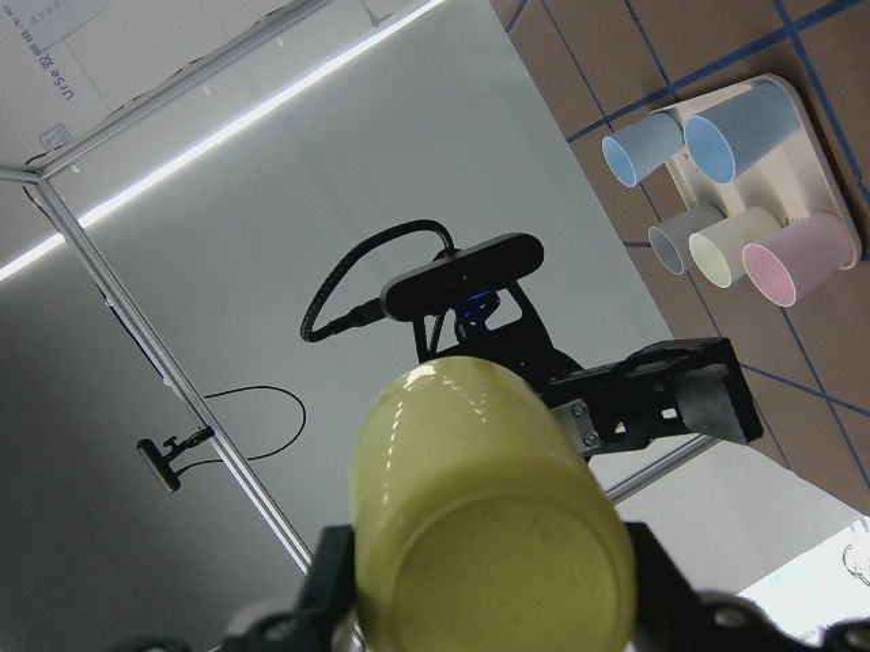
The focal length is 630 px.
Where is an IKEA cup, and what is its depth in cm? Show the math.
Position in the image: (639, 148)
Opposite edges: (633, 123), (654, 167)
Span in the image = sqrt((654 - 633)^2 + (167 - 123)^2) = 49 px
Actual span: about 6.4 cm
Depth = focal length * actual span / span in the image = 630 * 6.4 / 49 = 82.3 cm
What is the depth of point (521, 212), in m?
2.447
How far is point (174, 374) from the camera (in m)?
1.246
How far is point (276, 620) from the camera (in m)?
0.109
